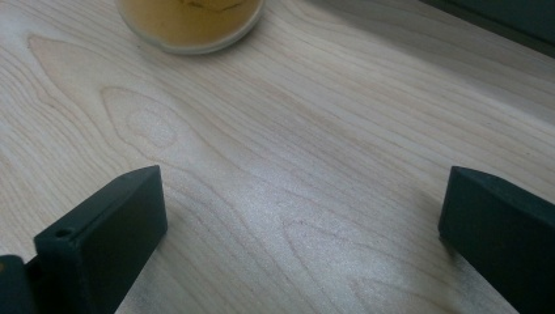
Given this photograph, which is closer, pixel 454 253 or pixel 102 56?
pixel 454 253

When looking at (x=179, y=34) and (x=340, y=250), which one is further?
(x=179, y=34)

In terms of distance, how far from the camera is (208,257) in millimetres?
89

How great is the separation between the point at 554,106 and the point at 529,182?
0.039m

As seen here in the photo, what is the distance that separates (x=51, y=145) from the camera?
107 mm

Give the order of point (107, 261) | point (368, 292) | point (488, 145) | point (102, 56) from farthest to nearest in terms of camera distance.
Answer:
point (102, 56) > point (488, 145) > point (368, 292) > point (107, 261)

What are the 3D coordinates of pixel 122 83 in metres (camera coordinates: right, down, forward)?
(-0.065, -0.032, 0.120)

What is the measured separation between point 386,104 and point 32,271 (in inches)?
4.60

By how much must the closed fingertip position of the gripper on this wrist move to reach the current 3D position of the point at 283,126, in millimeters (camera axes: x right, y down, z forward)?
(-6, -20, -3)

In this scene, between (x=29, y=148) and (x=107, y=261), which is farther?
(x=29, y=148)

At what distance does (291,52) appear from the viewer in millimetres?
127

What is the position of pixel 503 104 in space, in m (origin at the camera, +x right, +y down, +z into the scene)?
(0.092, -0.022, 0.114)

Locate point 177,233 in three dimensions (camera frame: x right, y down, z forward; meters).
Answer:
(-0.032, 0.025, 0.092)

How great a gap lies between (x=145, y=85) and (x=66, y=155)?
0.132ft

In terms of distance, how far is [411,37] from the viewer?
131mm

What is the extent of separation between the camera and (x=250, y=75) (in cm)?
12.1

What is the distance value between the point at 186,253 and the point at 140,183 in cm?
3.0

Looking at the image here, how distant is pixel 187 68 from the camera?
12.3 centimetres

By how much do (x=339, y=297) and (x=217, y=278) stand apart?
0.037 meters

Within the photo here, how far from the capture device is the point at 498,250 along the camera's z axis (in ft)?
0.217

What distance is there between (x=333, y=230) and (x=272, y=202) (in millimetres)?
22

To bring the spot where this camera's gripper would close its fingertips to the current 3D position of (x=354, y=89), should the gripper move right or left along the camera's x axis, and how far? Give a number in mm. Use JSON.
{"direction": "right", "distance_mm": 23}

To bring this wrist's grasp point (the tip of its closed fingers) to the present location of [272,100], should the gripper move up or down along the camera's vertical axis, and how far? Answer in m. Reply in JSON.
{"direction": "up", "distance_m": 0.032}

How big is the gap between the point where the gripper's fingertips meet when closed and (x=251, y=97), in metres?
0.038

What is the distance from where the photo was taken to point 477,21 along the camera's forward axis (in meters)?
0.133

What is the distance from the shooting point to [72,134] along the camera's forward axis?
0.109m

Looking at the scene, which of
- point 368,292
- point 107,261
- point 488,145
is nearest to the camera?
point 107,261
